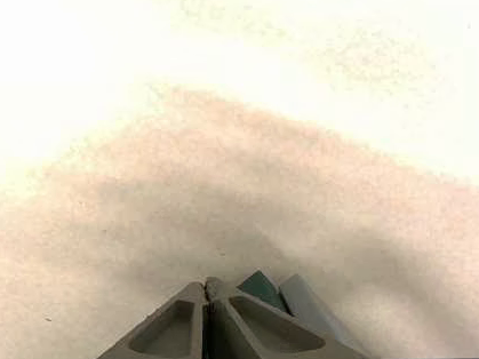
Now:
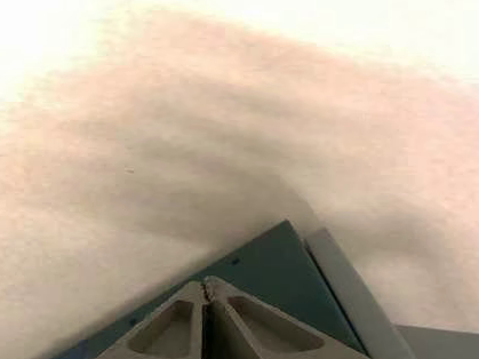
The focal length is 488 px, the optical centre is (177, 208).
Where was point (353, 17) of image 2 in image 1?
[435, 136]
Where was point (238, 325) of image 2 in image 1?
on the gripper
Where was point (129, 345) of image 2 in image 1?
on the gripper
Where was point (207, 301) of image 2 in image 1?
on the gripper
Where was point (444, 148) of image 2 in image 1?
out of view
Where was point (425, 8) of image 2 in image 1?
out of view
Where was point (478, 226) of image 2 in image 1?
out of view
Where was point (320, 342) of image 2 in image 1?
on the gripper
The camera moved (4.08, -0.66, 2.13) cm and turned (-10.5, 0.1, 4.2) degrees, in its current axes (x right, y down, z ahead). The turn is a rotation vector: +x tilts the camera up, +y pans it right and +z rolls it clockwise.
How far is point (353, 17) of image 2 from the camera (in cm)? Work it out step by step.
Same point in image 1: (435, 136)
Lens distortion: small
Corrected for the turn = (435, 136) rotated by (10.5, -0.1, -4.2) degrees = (437, 21)
Disparity in x = 437 - 353 = 84 px
Pixels from centre = 437 - 177 = 260 px
Depth = (focal length * move right - pixels from centre * move ahead) / disparity = (488 * 4.08 - 260 * 2.13) / 84 = (1991.04 - 553.8) / 84 = 1437.24 / 84 = 17.1 cm
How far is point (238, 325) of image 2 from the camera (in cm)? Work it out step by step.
Same point in image 1: it moves with the camera, so can't triangulate
Estimated depth: about 10.1 cm
